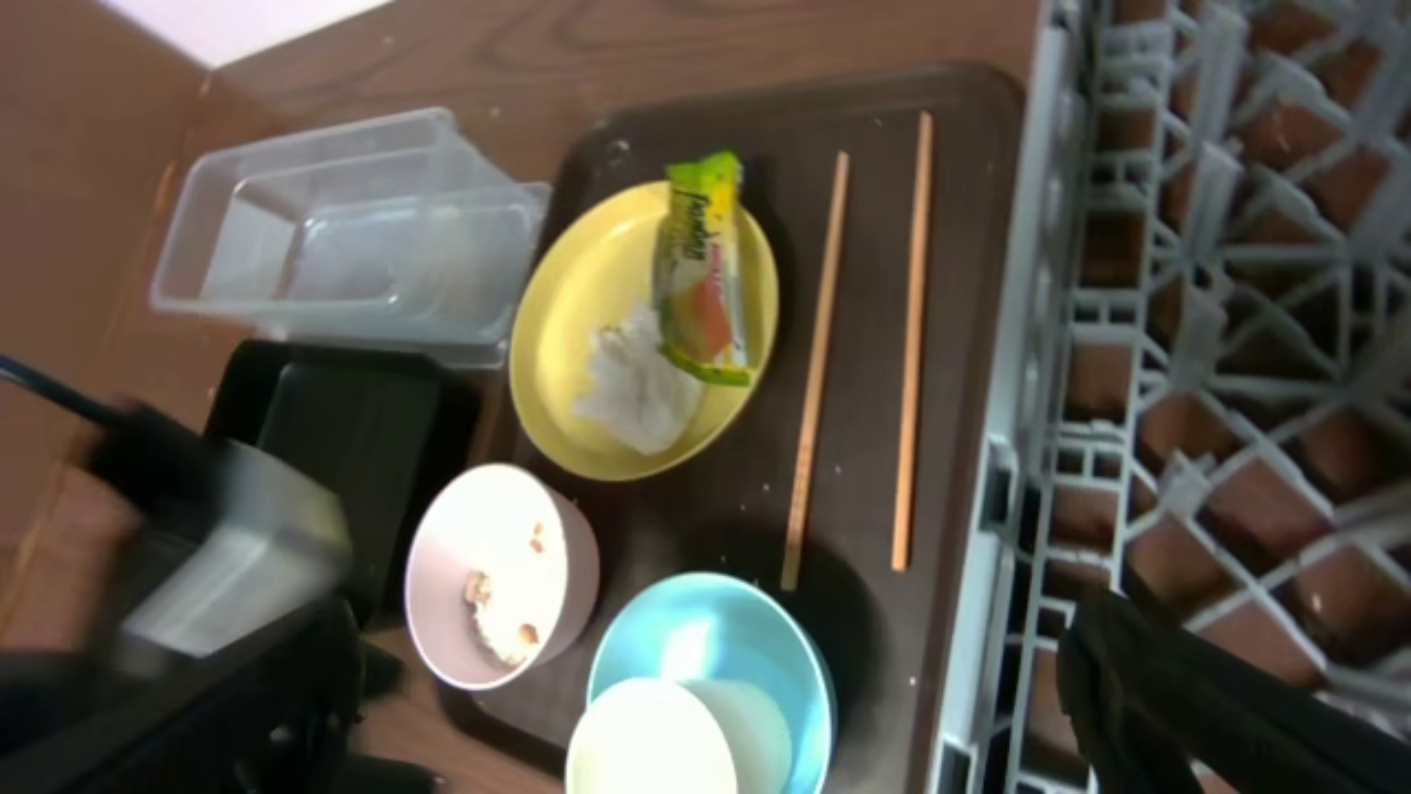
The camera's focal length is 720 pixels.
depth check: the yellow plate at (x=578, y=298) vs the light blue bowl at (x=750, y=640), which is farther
yellow plate
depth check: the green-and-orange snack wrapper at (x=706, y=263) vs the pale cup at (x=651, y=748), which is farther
green-and-orange snack wrapper
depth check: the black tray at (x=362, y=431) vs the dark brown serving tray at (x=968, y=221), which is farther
black tray
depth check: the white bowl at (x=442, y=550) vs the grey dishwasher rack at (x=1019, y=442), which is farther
white bowl
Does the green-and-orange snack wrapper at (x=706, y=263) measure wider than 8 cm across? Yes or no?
no
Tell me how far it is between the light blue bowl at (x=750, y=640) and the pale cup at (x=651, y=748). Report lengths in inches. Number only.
3.1
